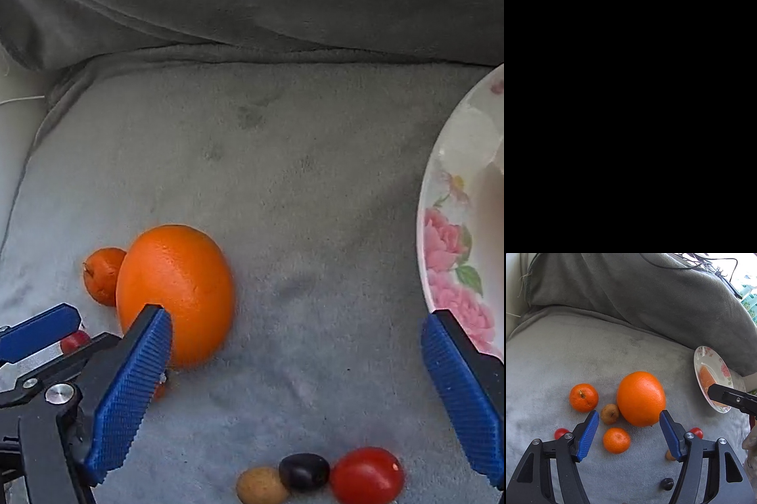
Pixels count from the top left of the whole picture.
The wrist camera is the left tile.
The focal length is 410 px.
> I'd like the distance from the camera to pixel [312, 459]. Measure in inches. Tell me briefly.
Pixel [312, 459] has a depth from the camera of 6.9 in.
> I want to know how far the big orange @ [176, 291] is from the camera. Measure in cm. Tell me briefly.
In this image, the depth of the big orange @ [176, 291] is roughly 18.9 cm.
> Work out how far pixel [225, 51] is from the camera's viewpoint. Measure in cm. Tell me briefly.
Looking through the camera, pixel [225, 51] is about 27.7 cm away.
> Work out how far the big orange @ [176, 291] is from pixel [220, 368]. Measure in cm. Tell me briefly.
A straight line from the big orange @ [176, 291] to pixel [220, 368] would be 6.1 cm long.
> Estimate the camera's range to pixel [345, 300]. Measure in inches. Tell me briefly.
Pixel [345, 300] has a depth from the camera of 7.7 in.
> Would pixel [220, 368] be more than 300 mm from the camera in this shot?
nope
